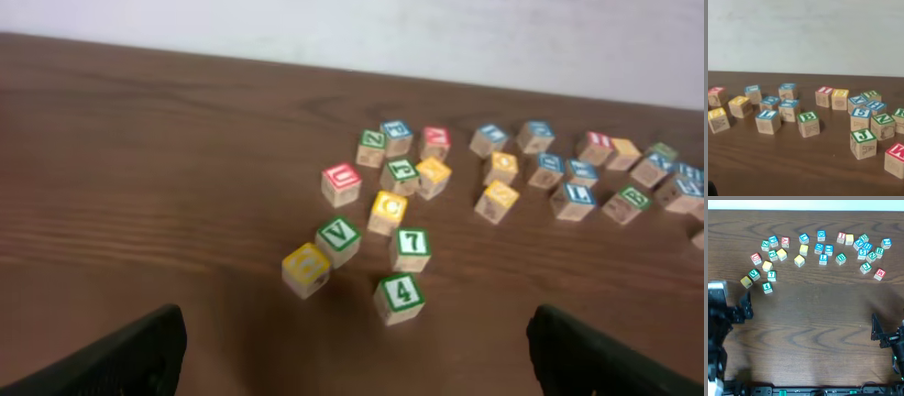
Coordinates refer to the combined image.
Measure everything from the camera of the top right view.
<question>depth from camera for the spot at <736, 42>
Use cm.</question>
<answer>68.9 centimeters</answer>
<question>How far does the camera sit from the green cube located at <862, 142> (cm)?</question>
<answer>33.6 centimeters</answer>
<question>whats closer to the camera the spot at <809, 35> or the spot at <840, 107></question>
<answer>the spot at <840, 107></answer>
<question>From the camera's point of view, which is nearer: the spot at <796, 32> or the spot at <723, 70>?</question>
<answer>the spot at <796, 32></answer>
<question>How far from the camera would you say the spot at <901, 128> is (cm)?</question>
<answer>38.6 centimeters</answer>
<question>How far away from the viewer does the spot at <749, 105> sit (cm)?</question>
<answer>50.0 centimeters</answer>
